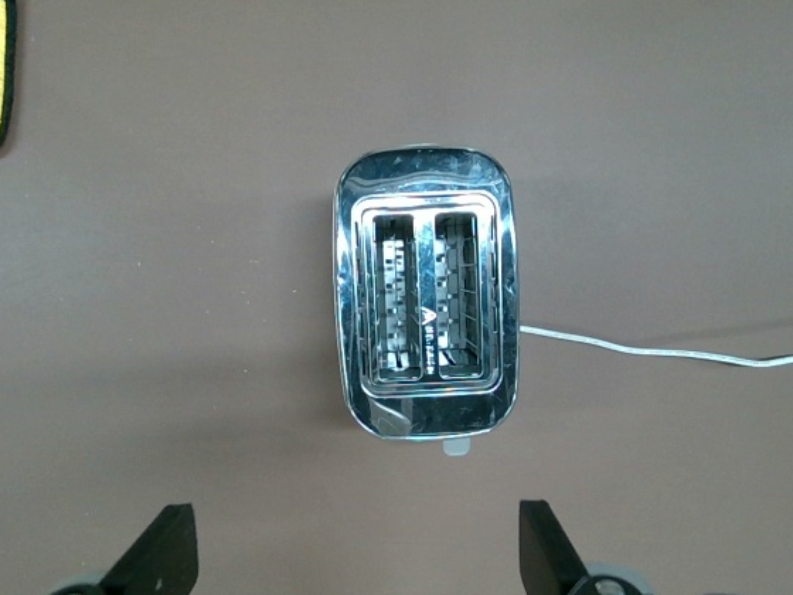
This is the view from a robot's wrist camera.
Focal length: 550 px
Q1. Which way is the toaster @ 426,310 from the gripper, left or right?
a: left
b: right
A1. b: right

Q2. Figure out if the end effector must move up or down in its own image frame to point at the toaster @ 426,310.
a: down
b: up
A2. b: up

Q3. Going 30 inches along the direction the fingers point: short of the toaster @ 426,310 still?
a: No
b: Yes
A3. a: No

